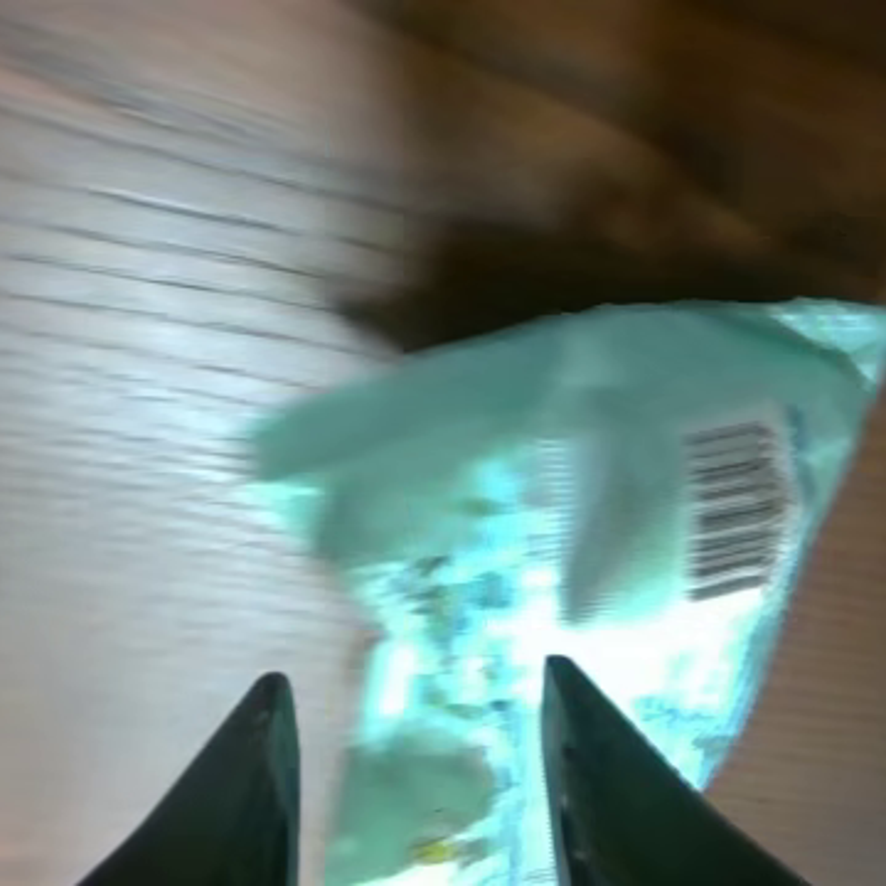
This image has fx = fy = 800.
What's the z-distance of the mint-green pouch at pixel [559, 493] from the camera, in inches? Looks like 3.8 inches.
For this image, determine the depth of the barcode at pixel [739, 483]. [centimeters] Approximately 9.8 centimeters.
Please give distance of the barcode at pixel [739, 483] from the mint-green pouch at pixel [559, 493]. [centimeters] Estimated: 2.2 centimeters.
